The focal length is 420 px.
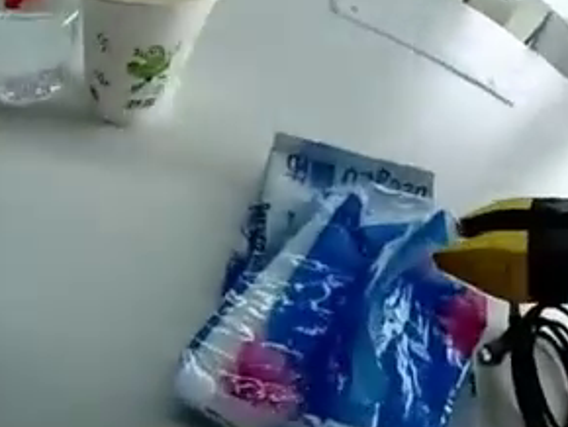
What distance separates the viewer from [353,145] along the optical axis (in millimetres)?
284

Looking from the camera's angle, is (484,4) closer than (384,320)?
No

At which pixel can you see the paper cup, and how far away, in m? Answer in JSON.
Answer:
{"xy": [143, 38], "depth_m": 0.174}

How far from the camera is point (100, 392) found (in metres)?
0.13

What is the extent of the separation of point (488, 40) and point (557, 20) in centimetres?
81.5

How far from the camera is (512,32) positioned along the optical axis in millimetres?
3105

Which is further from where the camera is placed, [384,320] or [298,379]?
[384,320]

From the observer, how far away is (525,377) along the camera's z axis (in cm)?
19.4

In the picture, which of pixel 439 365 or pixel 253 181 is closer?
pixel 439 365

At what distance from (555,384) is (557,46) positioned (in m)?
1.51

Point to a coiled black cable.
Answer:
[565, 384]

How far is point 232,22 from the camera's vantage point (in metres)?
0.34

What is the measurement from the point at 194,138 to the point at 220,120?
25mm

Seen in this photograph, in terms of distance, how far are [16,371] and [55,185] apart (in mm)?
90

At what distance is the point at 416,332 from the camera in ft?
0.55

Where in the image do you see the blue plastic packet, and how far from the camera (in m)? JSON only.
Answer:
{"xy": [349, 326], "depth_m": 0.158}

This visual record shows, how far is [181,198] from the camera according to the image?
201 millimetres

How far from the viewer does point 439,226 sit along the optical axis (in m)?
0.19

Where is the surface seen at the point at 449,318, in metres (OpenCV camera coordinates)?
(0.078, 0.048, 0.179)

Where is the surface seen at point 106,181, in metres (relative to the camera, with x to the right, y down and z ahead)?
(-0.087, -0.019, 0.191)
